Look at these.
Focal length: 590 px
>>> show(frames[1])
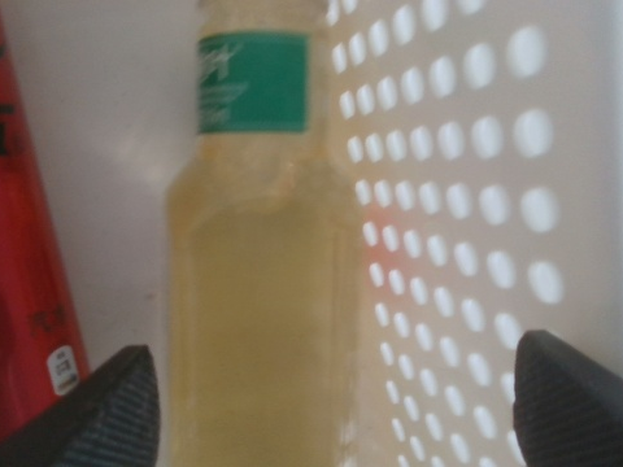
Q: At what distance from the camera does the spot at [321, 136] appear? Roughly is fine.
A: 16 cm
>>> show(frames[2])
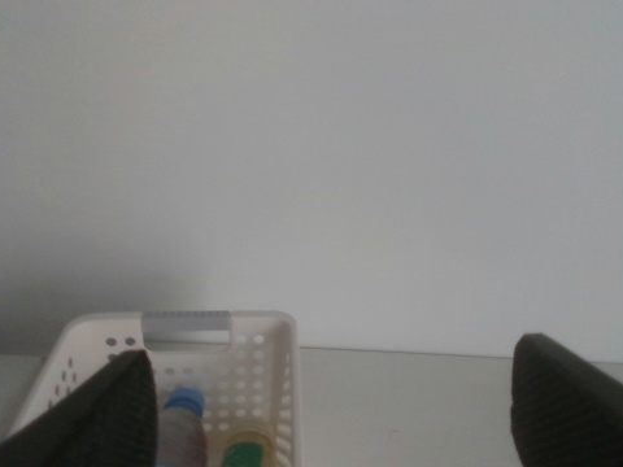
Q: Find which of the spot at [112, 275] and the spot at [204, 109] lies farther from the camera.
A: the spot at [112, 275]
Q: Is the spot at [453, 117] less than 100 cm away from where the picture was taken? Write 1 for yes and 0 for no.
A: 1
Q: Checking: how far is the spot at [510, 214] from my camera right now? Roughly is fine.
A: 58 cm
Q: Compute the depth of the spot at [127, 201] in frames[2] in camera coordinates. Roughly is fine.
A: 59 cm
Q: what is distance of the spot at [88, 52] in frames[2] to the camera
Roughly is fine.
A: 52 cm
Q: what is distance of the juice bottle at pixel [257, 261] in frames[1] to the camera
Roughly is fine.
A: 15 cm
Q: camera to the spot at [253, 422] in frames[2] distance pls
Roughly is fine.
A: 53 cm
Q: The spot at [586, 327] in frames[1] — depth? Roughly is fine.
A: 15 cm
